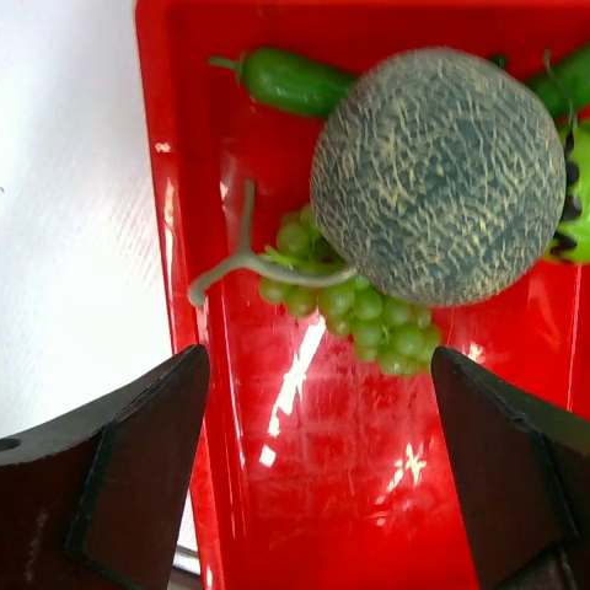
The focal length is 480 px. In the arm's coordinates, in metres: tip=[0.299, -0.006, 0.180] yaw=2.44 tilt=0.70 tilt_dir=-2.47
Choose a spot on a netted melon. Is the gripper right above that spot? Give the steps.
Netted melon: pixel (439, 189)
Going straight down, the gripper lands at: (289, 291)
Error right in the image: about 0.051 m
Error up in the image: about 0.055 m
Image right, in the arm's axes = (cos(yaw), sin(yaw)) = (cos(2.44), sin(2.44)) = (-0.764, 0.645)
Image up, in the arm's axes = (-sin(yaw), cos(yaw)) = (-0.645, -0.764)
Move = error right * image right + error up * image up = 0.051 * (-0.764, 0.645) + 0.055 * (-0.645, -0.764) = (-0.074, -0.009) m
Goal = tip + move = (0.299, -0.006) + (-0.074, -0.009) = (0.225, -0.015) m
Distance to move = sqrt((-0.074)^2 + (-0.009)^2) = 0.075 m
Lined up (within 0.02 m)? 0.075 >= 0.02, so no
